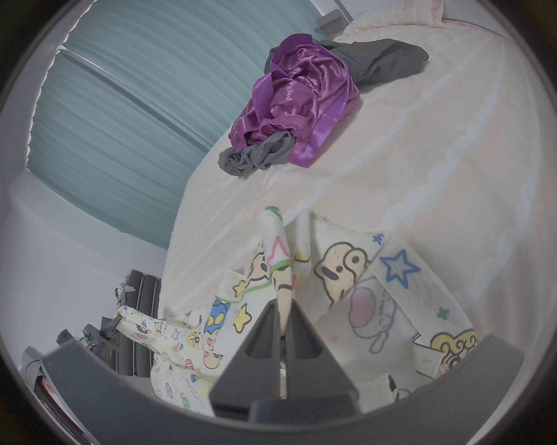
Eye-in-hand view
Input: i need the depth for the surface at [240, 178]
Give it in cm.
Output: roughly 32.8 cm
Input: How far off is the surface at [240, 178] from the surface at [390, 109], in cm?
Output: roughly 30.5 cm
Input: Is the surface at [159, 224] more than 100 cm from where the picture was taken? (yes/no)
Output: yes
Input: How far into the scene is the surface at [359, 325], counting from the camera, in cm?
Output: roughly 8.3 cm
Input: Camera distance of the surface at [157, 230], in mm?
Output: roughly 1661 mm
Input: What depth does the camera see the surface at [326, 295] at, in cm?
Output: roughly 9.8 cm
